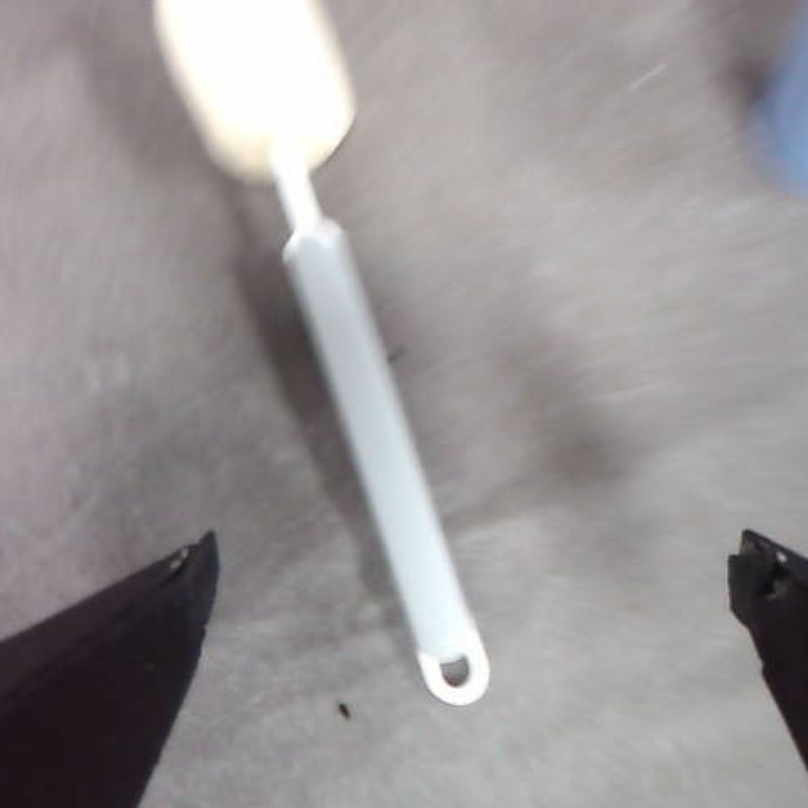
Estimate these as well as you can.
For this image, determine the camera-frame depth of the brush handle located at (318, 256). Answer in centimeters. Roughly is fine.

27 cm or so.

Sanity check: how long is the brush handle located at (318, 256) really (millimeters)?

Roughly 170 mm.

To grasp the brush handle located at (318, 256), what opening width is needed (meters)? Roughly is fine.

Around 0.02 m across.

